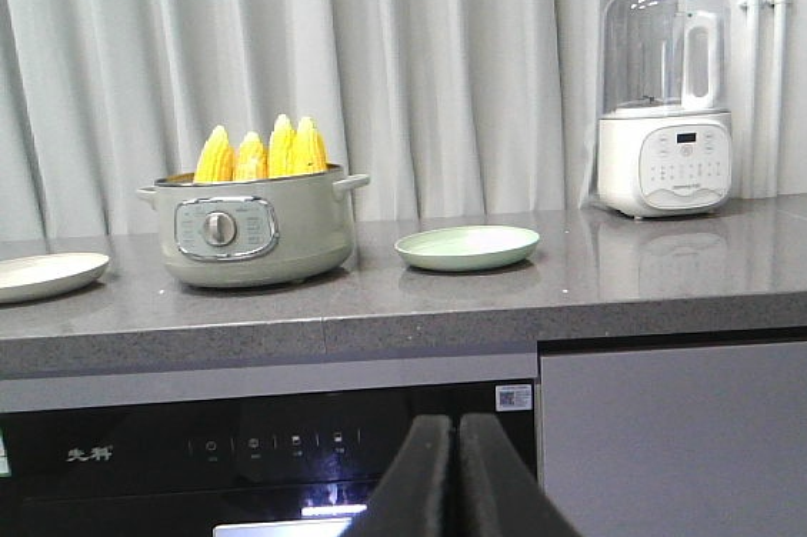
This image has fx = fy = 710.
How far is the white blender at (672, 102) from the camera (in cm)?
124.7
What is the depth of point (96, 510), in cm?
80.9
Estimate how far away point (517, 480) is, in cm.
9.5
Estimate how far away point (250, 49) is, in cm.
125.8
